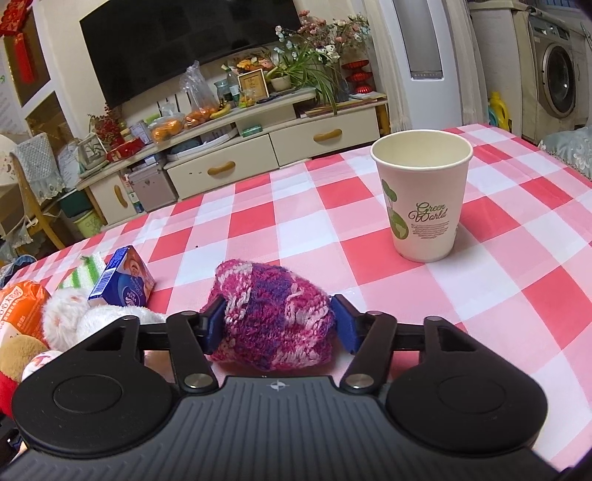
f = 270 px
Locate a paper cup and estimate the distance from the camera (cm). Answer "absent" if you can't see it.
(x=422, y=196), 15.4 cm
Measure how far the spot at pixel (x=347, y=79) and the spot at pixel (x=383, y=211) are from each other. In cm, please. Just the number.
132.0
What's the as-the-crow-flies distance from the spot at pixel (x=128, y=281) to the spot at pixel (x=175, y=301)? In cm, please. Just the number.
4.7
